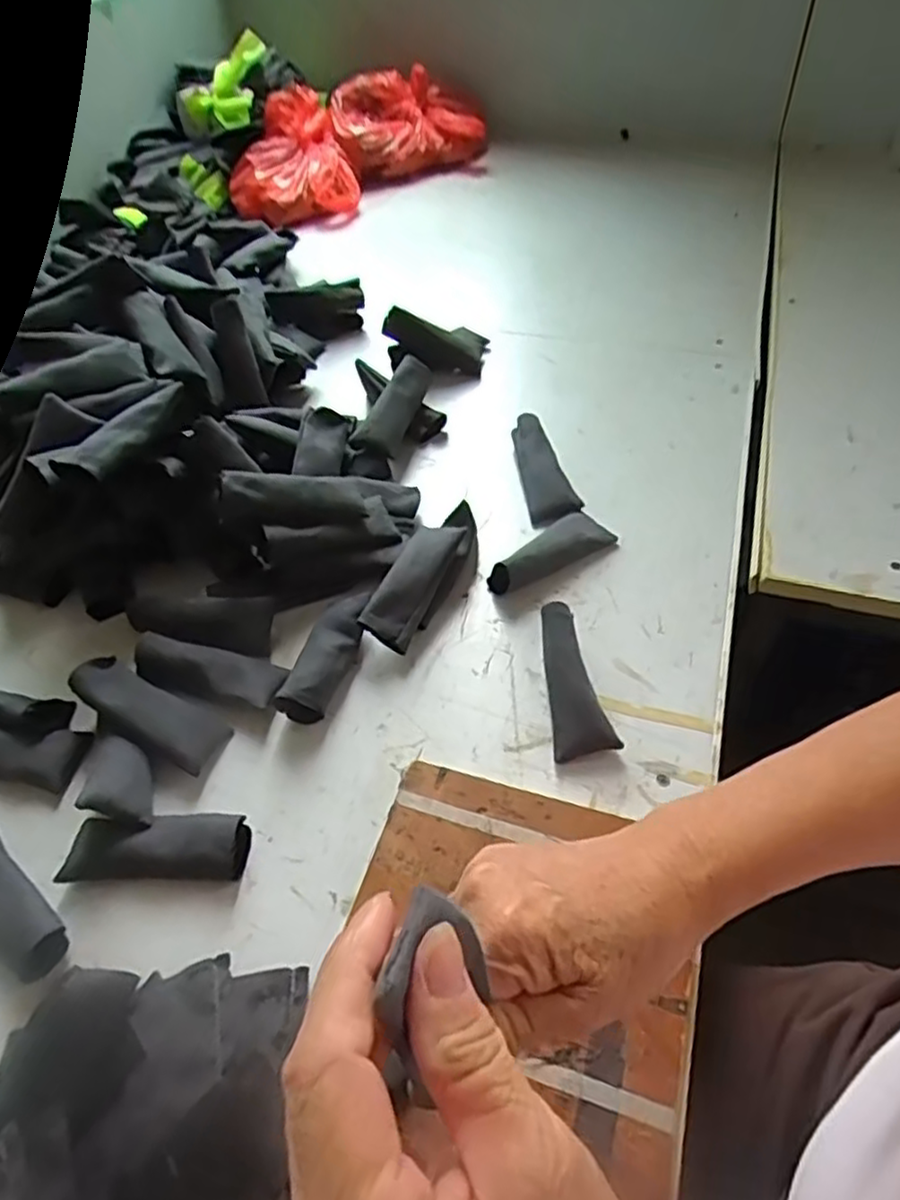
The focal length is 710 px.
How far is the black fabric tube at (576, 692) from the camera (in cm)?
46.3
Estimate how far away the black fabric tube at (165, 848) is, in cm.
41.5
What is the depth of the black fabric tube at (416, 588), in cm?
52.3
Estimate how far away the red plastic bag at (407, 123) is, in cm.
99.9
